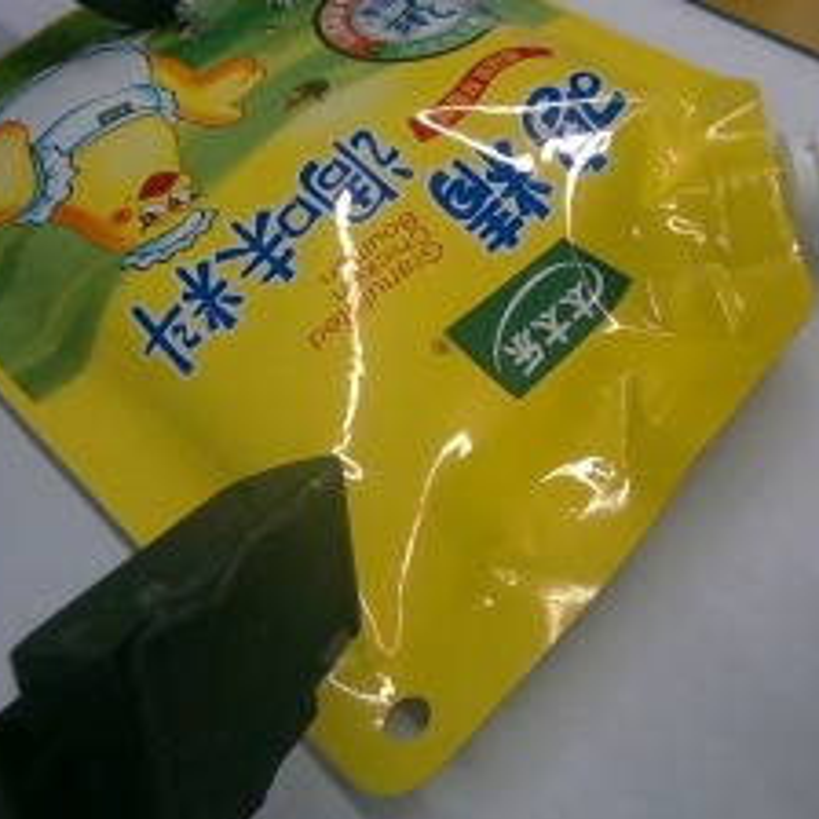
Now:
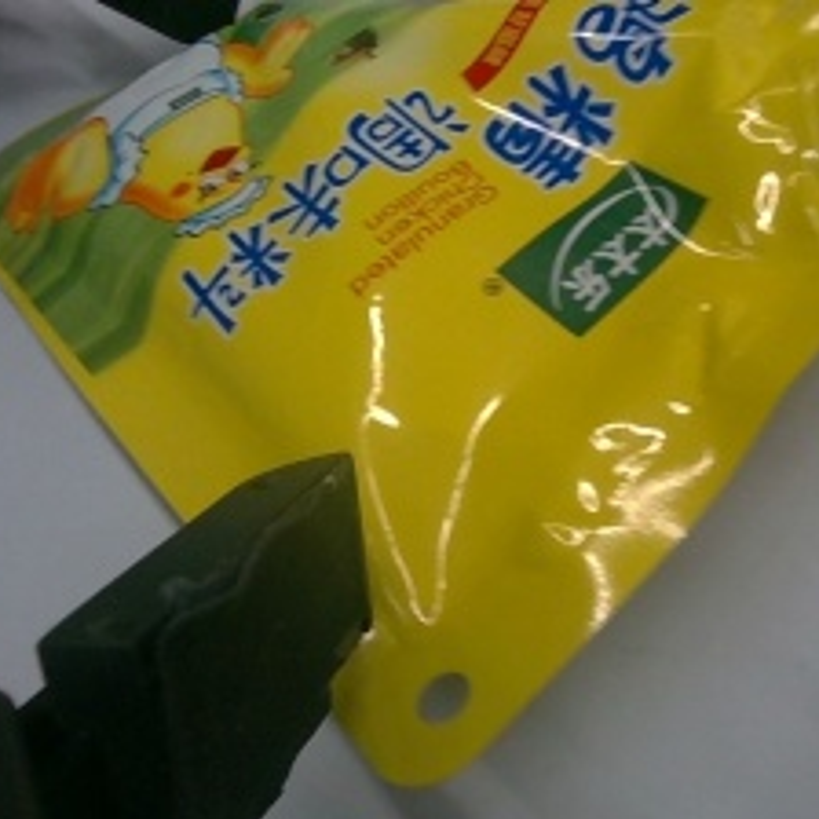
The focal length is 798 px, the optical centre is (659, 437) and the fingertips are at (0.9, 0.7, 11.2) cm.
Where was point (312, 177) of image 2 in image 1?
[265, 224]
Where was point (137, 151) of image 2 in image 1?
[66, 168]
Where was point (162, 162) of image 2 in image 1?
[97, 184]
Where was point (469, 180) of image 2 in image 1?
[417, 235]
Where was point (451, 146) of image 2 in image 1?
[398, 194]
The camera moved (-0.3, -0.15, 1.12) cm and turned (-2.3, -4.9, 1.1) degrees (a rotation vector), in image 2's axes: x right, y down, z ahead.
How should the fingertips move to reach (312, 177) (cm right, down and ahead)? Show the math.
Same point in image 1: (265, 224)
Lens distortion: too large to triangulate
Depth ≈ 14.3 cm
Right of the camera = (x − centre x) × depth / focal length = (312 − 659) × 14.3 / 798 = -6.2 cm
Down from the camera = (y − centre y) × depth / focal length = (177 − 437) × 14.3 / 798 = -4.7 cm
From the fingertips = (right, down, depth) − fingertips = (-6.2, -4.7, 14.3) − (0.9, 0.7, 11.2) = (-7.1, -5.4, 3.1) cm
Between the fingers? no
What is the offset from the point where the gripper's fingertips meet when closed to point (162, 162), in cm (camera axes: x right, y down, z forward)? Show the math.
Same point in image 1: (97, 184)
Lens distortion: small, but the point shifts too little to triangulate reliably
Depth ≈ 15.4 cm
Right of the camera = (x − centre x) × depth / focal length = (162 − 659) × 15.4 / 798 = -9.6 cm
Down from the camera = (y − centre y) × depth / focal length = (162 − 437) × 15.4 / 798 = -5.3 cm
From the fingertips = (right, down, depth) − fingertips = (-9.6, -5.3, 15.4) − (0.9, 0.7, 11.2) = (-10.5, -6.0, 4.2) cm
Between the fingers? no
